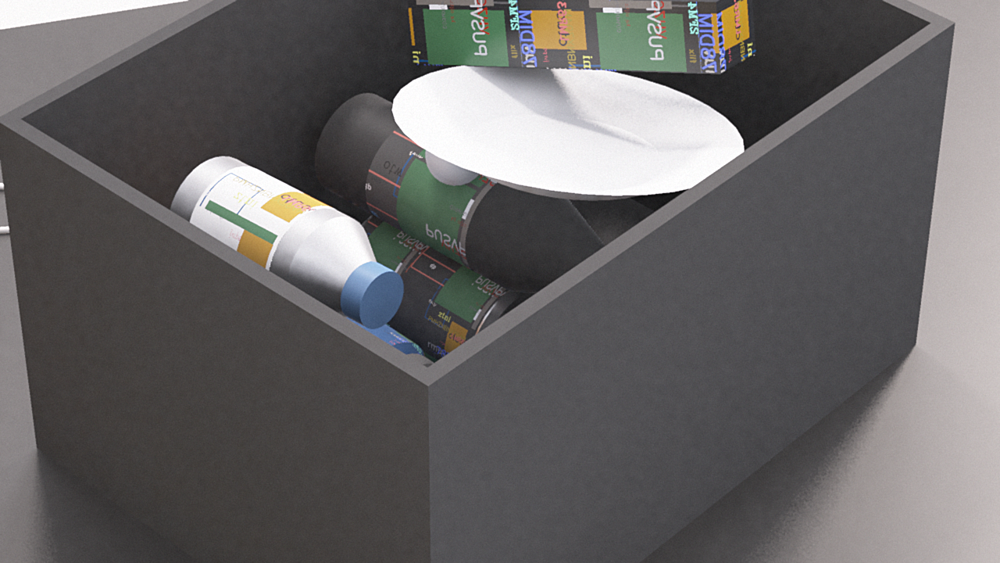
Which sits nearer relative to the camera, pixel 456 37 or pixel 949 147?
pixel 456 37

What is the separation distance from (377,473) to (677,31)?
0.998 feet

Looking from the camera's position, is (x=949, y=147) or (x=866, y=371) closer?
(x=866, y=371)

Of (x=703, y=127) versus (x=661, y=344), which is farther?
(x=703, y=127)

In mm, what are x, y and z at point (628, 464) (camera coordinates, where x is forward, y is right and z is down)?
(1471, 65, 93)

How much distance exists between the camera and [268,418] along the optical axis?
140.9 cm

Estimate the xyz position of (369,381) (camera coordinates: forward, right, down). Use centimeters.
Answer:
(133.0, -5.9, 4.5)

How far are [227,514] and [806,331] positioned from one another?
32.5 centimetres

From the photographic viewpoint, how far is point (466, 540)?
1383mm

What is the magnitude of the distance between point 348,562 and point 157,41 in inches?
11.68

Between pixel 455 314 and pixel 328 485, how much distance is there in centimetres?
21.0

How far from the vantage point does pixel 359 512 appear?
1.390 m

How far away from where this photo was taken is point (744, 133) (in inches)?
65.78

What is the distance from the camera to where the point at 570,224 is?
1.538 meters

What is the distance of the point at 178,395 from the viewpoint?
1459mm

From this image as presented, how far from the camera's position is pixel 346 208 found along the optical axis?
1699mm

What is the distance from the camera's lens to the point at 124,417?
1508 mm
